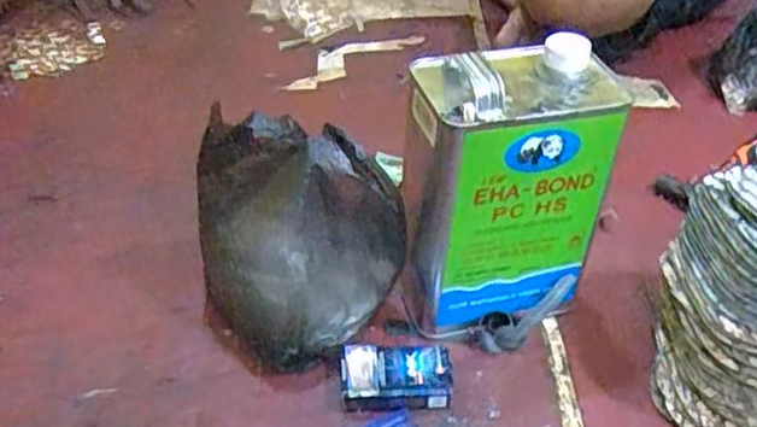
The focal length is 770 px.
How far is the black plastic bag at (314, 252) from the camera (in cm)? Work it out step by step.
Edge pixels: (287, 115), (287, 371)
Physical size: about 22.9 cm
Apparent size = 371 - 115 = 256 px
Depth = focal length * physical size / apparent size = 770 * 22.9 / 256 = 68.9 cm
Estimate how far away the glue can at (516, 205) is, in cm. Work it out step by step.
Edge pixels: (516, 46), (516, 313)
Physical size: about 23.9 cm
Apparent size = 313 - 46 = 267 px
Depth = focal length * physical size / apparent size = 770 * 23.9 / 267 = 68.9 cm
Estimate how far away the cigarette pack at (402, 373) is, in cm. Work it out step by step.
Edge pixels: (340, 377), (452, 375)
Physical size: about 9.8 cm
Apparent size = sqrt((452 - 340)^2 + (377 - 375)^2) = 112 px
Depth = focal length * physical size / apparent size = 770 * 9.8 / 112 = 67.4 cm
